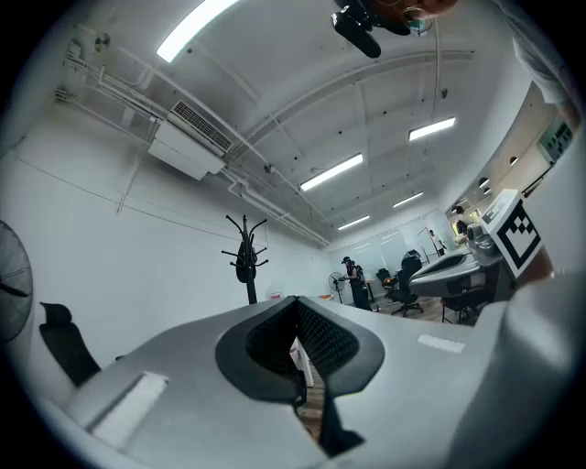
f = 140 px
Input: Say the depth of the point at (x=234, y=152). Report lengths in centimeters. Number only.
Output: 188.3
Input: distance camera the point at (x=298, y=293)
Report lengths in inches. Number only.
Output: 124.3
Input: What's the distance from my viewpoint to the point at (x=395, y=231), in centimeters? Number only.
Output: 475.9
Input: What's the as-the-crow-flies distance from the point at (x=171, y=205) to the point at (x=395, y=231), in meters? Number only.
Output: 6.482
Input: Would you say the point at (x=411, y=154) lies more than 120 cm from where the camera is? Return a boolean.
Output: true
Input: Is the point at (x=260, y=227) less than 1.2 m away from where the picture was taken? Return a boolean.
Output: false
